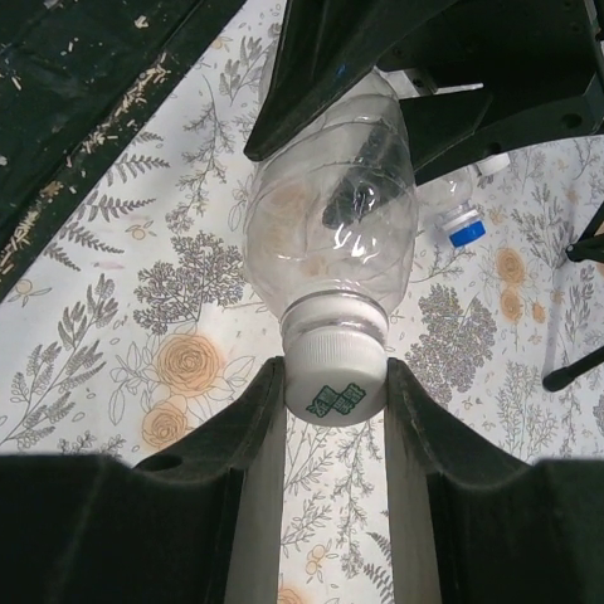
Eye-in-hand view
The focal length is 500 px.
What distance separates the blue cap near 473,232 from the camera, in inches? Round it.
16 inches
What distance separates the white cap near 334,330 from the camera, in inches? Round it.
5 inches
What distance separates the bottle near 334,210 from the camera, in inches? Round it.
6 inches
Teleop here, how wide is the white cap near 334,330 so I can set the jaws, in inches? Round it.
1 inch
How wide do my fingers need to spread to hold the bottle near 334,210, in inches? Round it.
2 inches
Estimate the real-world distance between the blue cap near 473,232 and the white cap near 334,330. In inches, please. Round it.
12 inches
